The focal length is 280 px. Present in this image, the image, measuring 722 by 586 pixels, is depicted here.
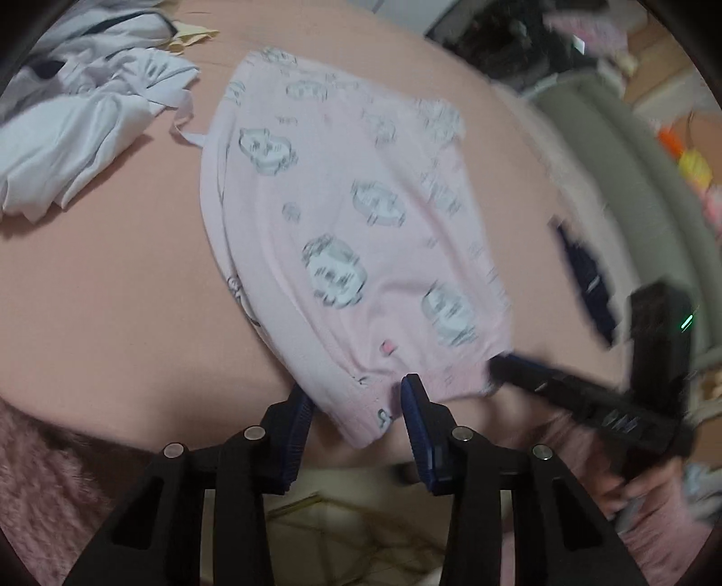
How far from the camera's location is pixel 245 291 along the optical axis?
0.445ft

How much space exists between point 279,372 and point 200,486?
0.264 feet

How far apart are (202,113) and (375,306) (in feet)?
0.698

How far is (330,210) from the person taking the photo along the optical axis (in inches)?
7.02

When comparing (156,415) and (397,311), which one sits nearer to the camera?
(156,415)

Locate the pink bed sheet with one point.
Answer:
[113,271]

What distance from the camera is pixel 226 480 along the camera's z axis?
56 millimetres

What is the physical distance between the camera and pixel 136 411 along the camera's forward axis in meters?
0.099

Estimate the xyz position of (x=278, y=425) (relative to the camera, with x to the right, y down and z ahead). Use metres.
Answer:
(-0.027, 0.042, 0.086)

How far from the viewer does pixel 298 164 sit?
0.181m

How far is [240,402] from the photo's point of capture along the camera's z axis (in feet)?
0.411

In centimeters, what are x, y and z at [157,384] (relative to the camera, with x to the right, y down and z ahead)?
(-10.2, 4.2, 10.9)

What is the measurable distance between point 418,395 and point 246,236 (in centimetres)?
12.0

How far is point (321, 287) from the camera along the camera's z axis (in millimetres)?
156

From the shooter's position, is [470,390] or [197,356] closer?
[197,356]

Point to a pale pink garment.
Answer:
(343, 203)

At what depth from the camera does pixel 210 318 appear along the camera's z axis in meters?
0.133

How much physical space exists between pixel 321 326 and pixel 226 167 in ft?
0.393
